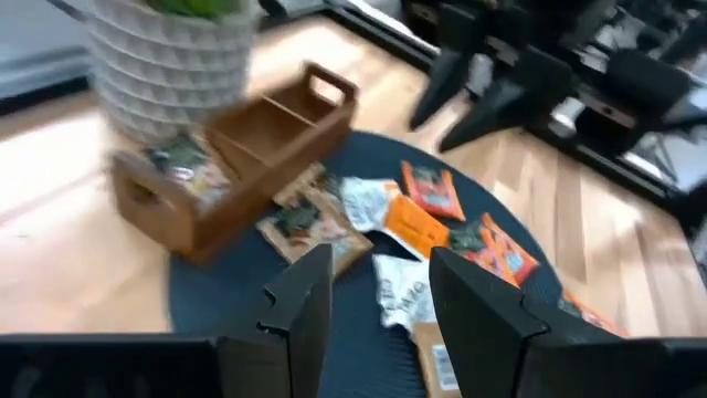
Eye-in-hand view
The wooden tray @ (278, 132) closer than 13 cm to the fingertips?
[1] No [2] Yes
1

